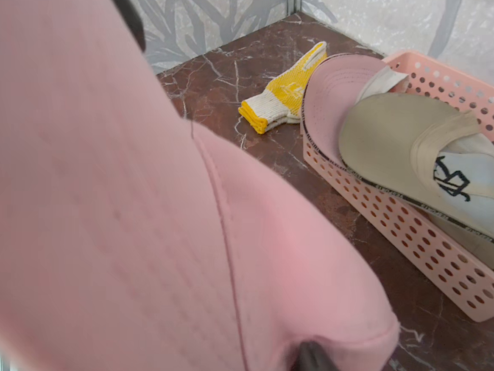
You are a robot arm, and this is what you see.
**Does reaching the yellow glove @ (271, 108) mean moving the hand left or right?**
right

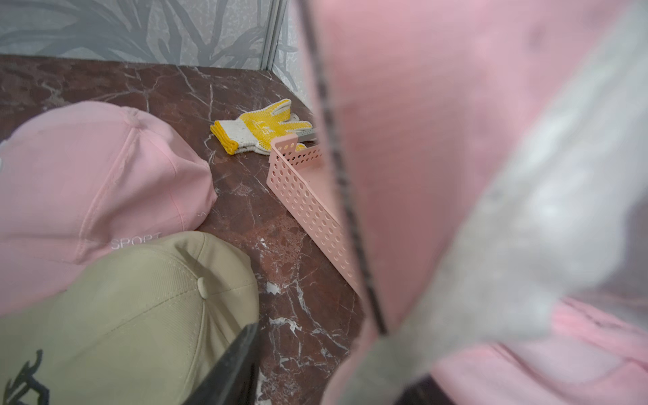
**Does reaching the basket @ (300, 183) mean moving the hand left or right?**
left

